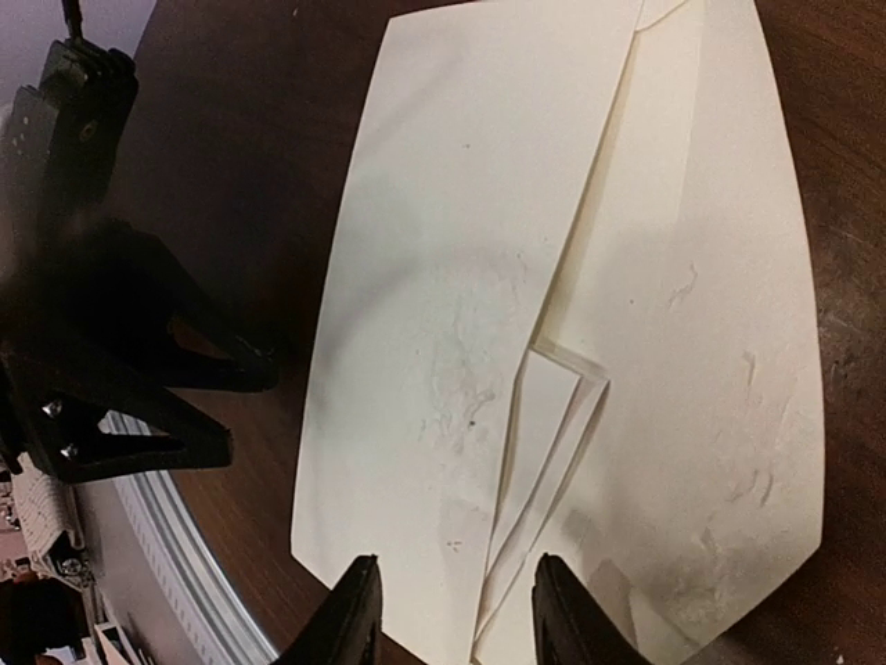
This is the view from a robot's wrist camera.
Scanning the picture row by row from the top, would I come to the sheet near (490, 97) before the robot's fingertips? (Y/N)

Y.

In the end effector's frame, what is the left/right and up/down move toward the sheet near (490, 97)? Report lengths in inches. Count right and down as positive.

(0.4, -3.9)

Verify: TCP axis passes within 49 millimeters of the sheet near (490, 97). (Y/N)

N.

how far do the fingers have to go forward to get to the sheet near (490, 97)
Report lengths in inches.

3.1

